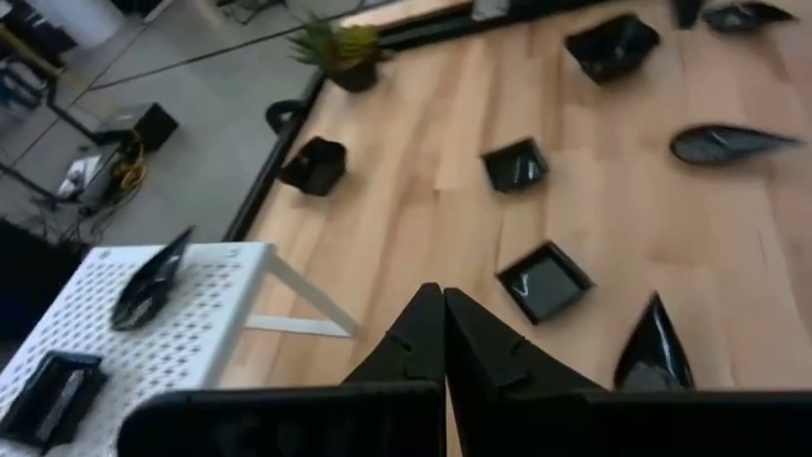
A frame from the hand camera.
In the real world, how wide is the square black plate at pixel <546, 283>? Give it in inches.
Around 2.4 in, I'd say.
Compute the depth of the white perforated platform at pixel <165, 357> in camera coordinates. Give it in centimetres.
Its depth is about 27.9 cm.
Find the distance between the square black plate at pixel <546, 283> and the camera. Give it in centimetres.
About 36.4 cm.
